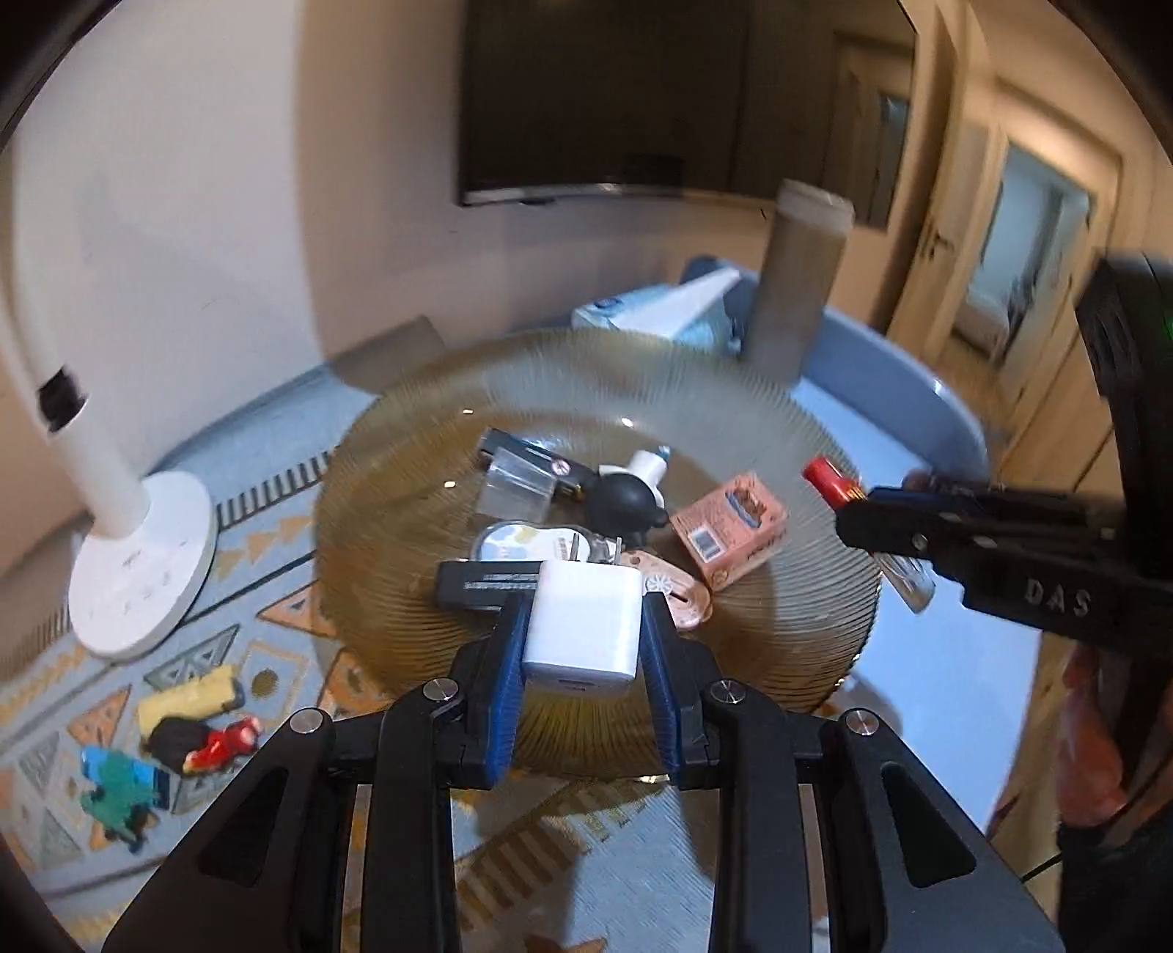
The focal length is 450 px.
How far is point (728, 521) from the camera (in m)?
0.235
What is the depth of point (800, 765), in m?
0.064
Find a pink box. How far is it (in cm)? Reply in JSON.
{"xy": [730, 528], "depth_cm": 23.2}
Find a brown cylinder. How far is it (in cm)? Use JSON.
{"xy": [796, 286], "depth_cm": 33.9}
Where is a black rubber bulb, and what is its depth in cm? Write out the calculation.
Position in the image: (631, 503)
Edges: (584, 493), (666, 522)
Size in pixels = sqrt((666 - 584)^2 + (522 - 493)^2) = 87 px
Physical size: about 4.8 cm
Depth = focal length * physical size / size in pixels = 450 * 4.8 / 87 = 24.8 cm
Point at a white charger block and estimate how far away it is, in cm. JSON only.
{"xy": [583, 624], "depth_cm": 9.9}
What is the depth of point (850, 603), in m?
0.175
